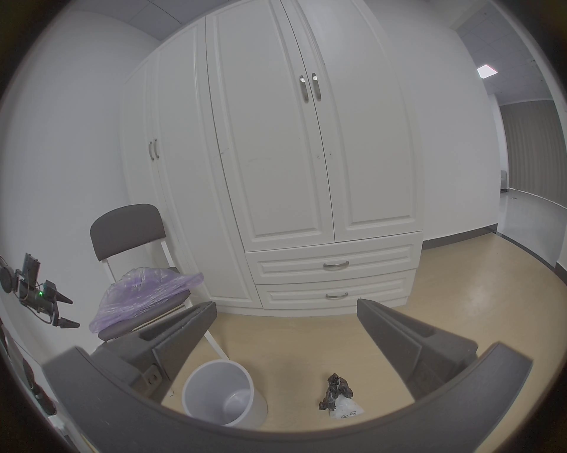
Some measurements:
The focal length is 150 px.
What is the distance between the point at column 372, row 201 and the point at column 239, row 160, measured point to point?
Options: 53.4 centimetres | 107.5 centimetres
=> 53.4 centimetres
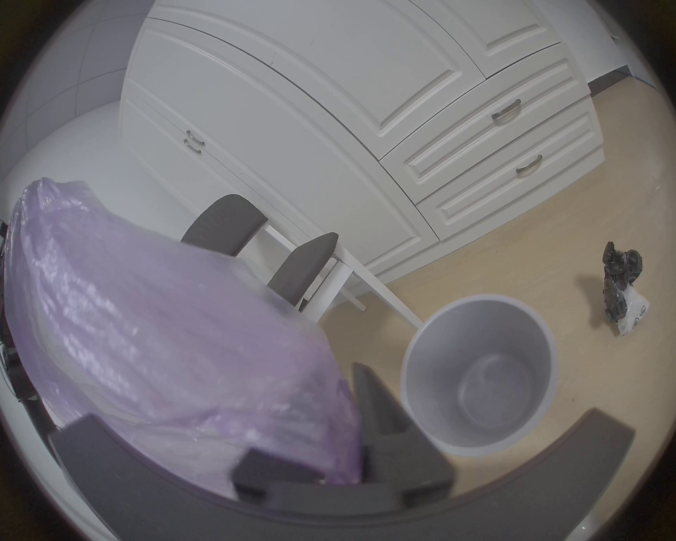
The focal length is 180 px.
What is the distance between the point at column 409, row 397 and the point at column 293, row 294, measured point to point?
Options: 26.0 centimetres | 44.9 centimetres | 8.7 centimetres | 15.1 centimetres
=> 26.0 centimetres
